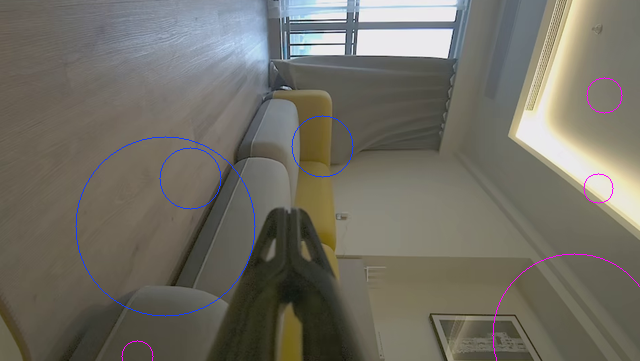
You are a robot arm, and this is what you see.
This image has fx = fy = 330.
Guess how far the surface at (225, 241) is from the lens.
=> ~1.20m.
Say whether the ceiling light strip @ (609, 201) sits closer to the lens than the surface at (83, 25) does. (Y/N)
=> N.
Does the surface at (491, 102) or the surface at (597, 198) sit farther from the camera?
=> The surface at (491, 102).
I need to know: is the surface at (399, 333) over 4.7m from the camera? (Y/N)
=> N.
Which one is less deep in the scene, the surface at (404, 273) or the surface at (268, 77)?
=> The surface at (404, 273).
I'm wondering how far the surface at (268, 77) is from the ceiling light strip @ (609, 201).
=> ~2.93m.
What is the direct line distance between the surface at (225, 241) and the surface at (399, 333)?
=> ~1.59m.
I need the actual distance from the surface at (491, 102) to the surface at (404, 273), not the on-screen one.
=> ~2.29m.
